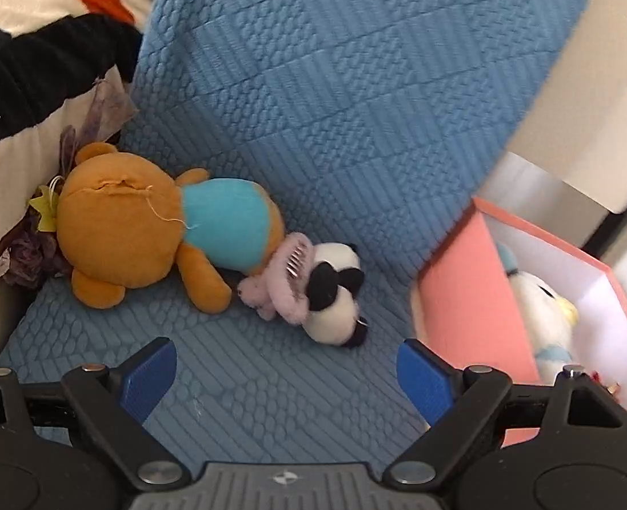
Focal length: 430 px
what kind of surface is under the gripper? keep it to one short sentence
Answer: it's a blue quilted fabric cover with a textured patchwork pattern.
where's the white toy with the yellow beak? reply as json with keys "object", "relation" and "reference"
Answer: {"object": "white toy with yellow beak", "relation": "in", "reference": "pink box"}
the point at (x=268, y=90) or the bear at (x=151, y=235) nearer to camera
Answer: bear at (x=151, y=235)
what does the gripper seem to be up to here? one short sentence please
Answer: it looks like it's about to pick up a soft toy, maybe to put it away.
